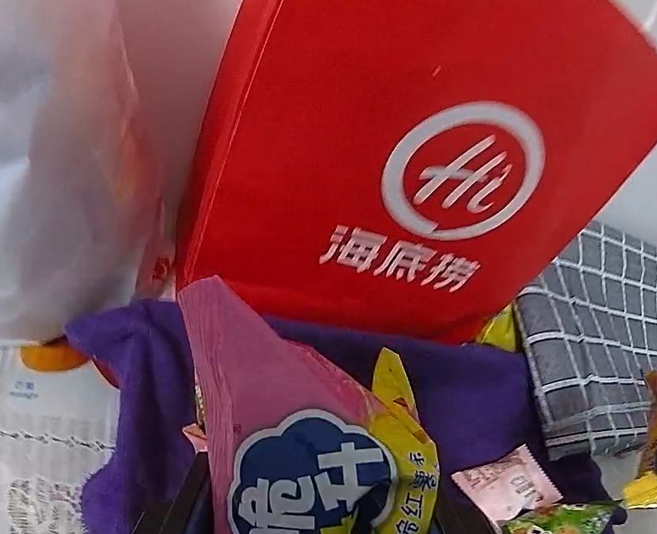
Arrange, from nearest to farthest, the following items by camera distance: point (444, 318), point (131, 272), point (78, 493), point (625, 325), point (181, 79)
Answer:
point (78, 493), point (131, 272), point (181, 79), point (444, 318), point (625, 325)

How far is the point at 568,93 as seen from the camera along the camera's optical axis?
0.187m

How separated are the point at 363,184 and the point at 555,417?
22.5 centimetres

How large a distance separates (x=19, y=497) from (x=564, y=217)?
0.331 meters

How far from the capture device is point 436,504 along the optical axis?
0.281 feet

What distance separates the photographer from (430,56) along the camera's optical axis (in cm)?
16.8

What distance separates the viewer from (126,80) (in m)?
0.199

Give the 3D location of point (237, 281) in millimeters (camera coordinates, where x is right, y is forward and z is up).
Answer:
(-50, 253, -8)

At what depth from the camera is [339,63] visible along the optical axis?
0.166m

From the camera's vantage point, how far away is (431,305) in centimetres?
29.3

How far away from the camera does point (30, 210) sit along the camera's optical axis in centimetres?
14.8

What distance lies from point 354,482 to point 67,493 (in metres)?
0.176

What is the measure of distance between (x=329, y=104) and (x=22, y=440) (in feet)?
0.699

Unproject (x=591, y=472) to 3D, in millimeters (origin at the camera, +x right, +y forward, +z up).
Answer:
(205, 290, -148)

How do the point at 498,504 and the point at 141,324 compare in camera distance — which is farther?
the point at 498,504

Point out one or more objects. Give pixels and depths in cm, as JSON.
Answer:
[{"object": "purple cloth", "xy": [478, 403], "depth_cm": 32.4}, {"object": "pink sachet", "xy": [509, 489], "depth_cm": 26.1}, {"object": "pink pack", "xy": [305, 501], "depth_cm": 7.8}]

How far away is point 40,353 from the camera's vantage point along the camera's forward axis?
0.220 m

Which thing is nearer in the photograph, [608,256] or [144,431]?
[144,431]
